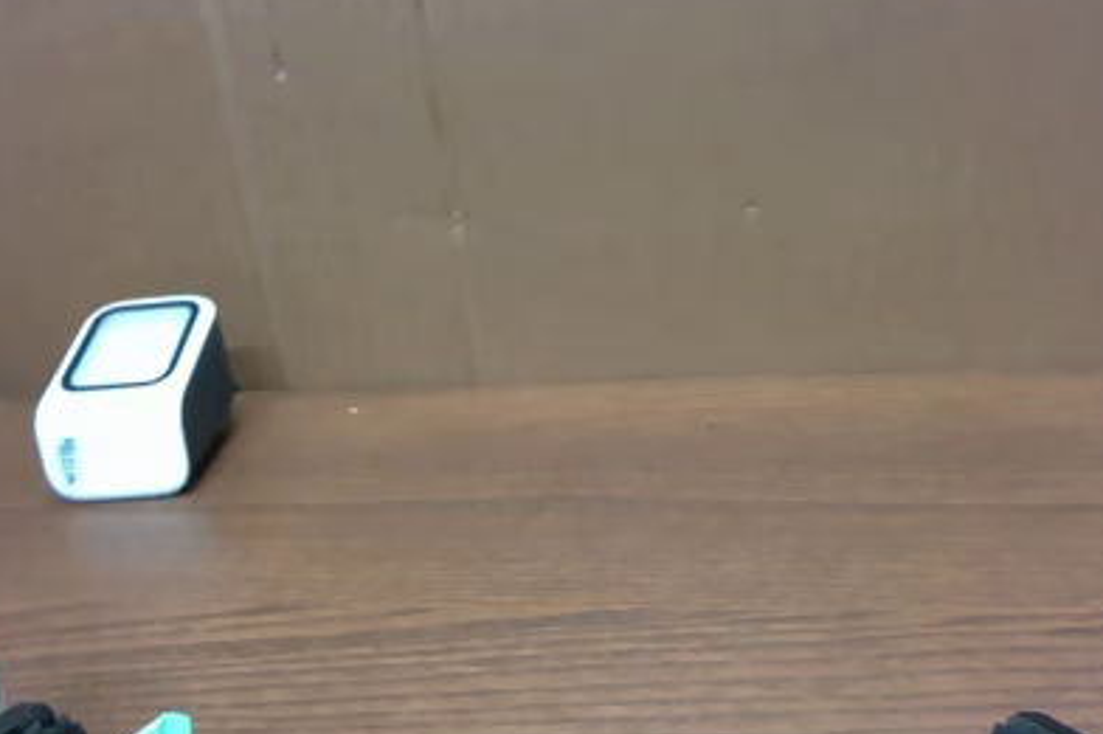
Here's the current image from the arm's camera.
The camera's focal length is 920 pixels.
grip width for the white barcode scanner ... 0.113 m
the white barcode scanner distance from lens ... 0.531 m
